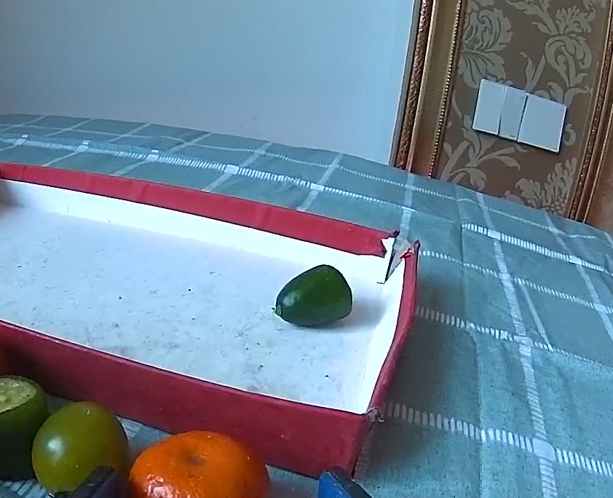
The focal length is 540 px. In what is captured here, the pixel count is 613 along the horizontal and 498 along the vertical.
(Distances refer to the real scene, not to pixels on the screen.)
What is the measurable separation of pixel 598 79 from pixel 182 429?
0.969m

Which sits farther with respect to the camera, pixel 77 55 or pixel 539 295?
pixel 77 55

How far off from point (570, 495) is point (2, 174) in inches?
17.11

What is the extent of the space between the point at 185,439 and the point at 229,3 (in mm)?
839

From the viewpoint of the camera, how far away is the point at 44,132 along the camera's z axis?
2.153 feet

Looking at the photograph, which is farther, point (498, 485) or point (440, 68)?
point (440, 68)

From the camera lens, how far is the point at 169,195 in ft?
1.213

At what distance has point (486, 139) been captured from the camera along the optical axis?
0.893 m

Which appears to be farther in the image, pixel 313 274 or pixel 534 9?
pixel 534 9

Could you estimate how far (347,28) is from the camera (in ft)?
2.821

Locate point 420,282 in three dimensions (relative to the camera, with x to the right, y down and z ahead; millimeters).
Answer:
(79, 22, 374)

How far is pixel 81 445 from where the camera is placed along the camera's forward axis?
0.149 meters

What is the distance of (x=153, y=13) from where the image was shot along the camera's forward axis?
847 millimetres

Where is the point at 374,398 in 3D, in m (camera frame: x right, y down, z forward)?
(0.026, 0.053, 0.192)

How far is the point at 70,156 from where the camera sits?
54.6 centimetres

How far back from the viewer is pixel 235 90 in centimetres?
89.9

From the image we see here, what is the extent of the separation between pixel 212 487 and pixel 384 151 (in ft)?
2.762

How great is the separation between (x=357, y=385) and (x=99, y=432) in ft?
0.428

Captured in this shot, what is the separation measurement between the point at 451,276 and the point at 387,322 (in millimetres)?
122

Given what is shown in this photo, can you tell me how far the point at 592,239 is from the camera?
0.582m

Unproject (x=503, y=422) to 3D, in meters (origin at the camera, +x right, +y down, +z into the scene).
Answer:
(0.098, 0.079, 0.243)

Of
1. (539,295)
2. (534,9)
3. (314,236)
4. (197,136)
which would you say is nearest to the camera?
(314,236)

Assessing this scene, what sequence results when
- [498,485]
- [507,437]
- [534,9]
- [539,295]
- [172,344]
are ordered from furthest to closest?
[534,9] → [539,295] → [172,344] → [507,437] → [498,485]
